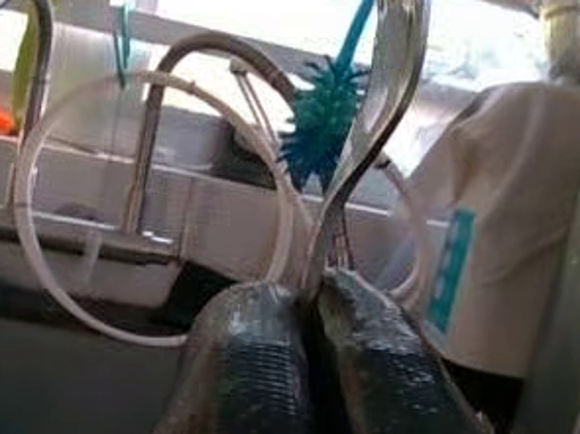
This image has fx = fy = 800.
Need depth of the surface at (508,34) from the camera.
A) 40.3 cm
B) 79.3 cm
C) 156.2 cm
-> B
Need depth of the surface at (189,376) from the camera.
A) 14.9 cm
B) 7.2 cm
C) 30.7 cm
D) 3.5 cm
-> B
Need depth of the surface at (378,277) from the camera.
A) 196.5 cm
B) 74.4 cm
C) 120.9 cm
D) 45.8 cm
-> B
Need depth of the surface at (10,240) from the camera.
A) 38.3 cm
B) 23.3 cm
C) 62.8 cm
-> C
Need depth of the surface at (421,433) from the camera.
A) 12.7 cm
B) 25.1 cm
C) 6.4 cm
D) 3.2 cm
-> C
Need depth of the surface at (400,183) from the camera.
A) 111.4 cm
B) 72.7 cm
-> B
